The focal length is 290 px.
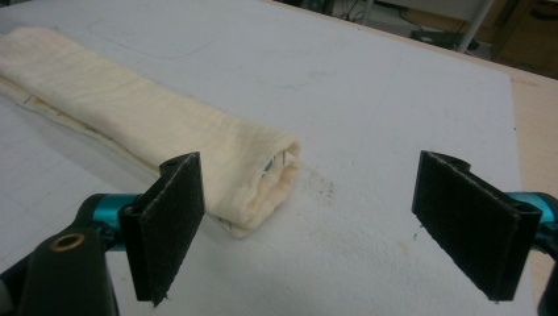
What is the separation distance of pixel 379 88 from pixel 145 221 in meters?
0.281

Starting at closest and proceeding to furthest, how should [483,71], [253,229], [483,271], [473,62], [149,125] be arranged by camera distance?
[483,271] → [253,229] → [149,125] → [483,71] → [473,62]

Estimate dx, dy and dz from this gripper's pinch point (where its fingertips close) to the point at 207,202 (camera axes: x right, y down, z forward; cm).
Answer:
(-4.9, 1.9, 5.0)

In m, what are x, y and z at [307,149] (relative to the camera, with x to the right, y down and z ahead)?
(0.022, -0.006, 0.224)

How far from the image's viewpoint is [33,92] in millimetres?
219

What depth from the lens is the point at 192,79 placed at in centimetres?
27.8

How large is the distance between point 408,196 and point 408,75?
18.1 centimetres

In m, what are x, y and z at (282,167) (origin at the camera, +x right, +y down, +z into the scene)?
(0.002, 0.006, 0.178)

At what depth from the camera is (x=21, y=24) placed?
0.330 m

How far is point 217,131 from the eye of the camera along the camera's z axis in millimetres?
209

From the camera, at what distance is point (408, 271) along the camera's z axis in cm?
16.2

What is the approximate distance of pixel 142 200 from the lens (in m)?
0.069

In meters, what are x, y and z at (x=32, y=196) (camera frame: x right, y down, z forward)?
(-0.151, 0.024, 0.174)

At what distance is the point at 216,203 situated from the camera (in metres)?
0.160

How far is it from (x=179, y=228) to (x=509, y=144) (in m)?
0.290

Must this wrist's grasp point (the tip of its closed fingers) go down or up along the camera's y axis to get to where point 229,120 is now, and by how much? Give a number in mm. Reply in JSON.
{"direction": "up", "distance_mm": 35}

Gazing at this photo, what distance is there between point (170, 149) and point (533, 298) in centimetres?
22.7

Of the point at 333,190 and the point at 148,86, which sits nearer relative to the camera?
the point at 333,190

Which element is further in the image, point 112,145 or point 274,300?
point 112,145

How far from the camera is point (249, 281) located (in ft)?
0.494

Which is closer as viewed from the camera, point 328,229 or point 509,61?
point 328,229

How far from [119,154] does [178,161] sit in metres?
0.141

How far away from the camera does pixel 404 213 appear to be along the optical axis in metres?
0.189

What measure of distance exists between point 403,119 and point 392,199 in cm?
9.9

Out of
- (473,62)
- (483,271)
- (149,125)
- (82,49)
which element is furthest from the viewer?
(473,62)

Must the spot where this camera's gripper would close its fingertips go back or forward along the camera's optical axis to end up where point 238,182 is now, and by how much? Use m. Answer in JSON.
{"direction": "forward", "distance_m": 0.054}

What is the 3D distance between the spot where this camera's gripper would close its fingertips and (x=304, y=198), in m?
0.082
